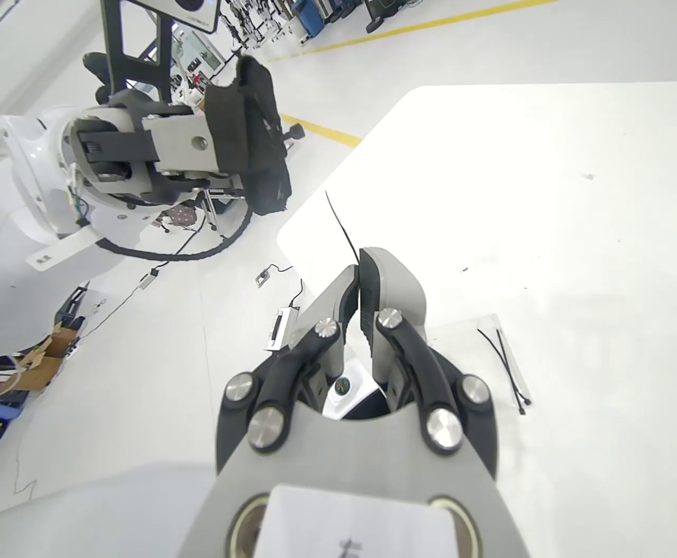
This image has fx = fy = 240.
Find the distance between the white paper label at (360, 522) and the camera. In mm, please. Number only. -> 45
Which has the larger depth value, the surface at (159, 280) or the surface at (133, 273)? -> surface at (133, 273)
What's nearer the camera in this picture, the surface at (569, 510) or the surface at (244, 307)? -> surface at (569, 510)
